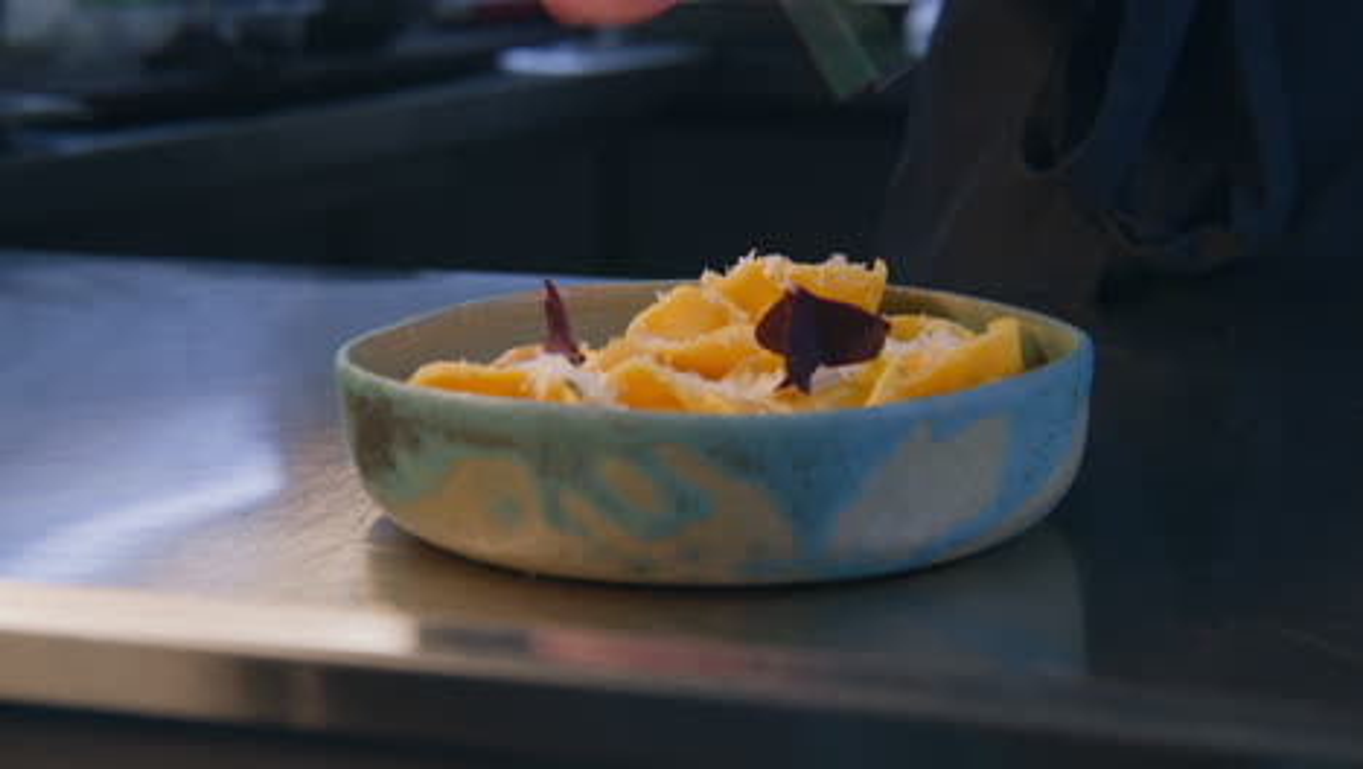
Query: Hey, how wide's the purple leaf garnish at column 819, row 336?
1. 2.1 inches
2. 1.4 inches
Result: 2.
Query: What's the span of the blue glazed bowl rim along its longest direction?
1. 5.1 inches
2. 12.4 inches
3. 8.0 inches
4. 3.3 inches
Result: 3.
Query: What is the direct line distance between the blue glazed bowl rim at column 732, row 420 and the ceramic bowl at column 709, row 458?
1. 0.9 inches
2. 0.4 inches
Result: 2.
Query: From end to end, how long is the ceramic bowl?
1. 11.9 inches
2. 7.4 inches
Result: 2.
